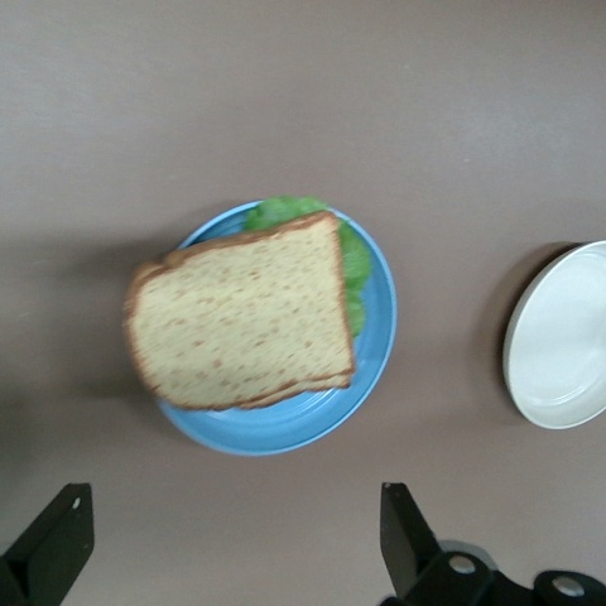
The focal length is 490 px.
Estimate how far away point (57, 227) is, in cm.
31.7
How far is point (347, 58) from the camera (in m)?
0.355
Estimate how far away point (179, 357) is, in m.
0.318
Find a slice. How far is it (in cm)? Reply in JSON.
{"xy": [235, 322], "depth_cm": 32.0}
